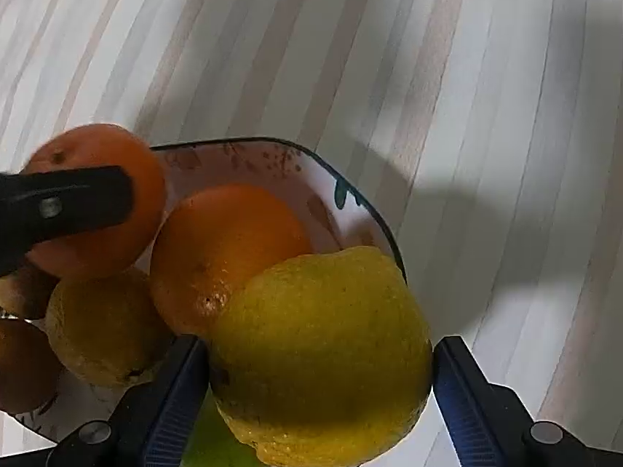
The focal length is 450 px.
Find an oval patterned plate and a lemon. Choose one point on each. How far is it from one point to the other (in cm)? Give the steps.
Oval patterned plate: at (335, 214), depth ≈ 17.6 cm
Lemon: at (323, 342), depth ≈ 9.5 cm
Difference in the image plane ≈ 3.1 cm
Depth difference = 17.6 - 9.5 = 8.1 cm
Distance = sqrt(difference in the image plane^2 + depth difference^2) = sqrt(3.1^2 + 8.1^2) = 8.7 cm
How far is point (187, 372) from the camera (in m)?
0.093
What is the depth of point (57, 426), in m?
0.208
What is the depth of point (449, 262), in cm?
18.2
